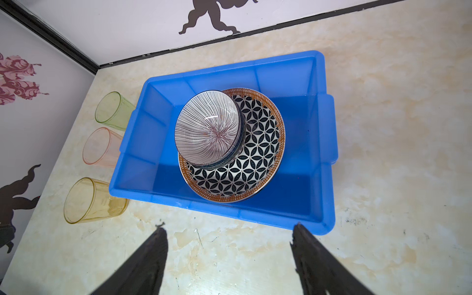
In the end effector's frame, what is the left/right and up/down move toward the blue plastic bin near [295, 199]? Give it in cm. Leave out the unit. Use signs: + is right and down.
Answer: (+11.5, +12.1)
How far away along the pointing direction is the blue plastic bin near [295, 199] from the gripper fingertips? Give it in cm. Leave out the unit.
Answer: 14.4
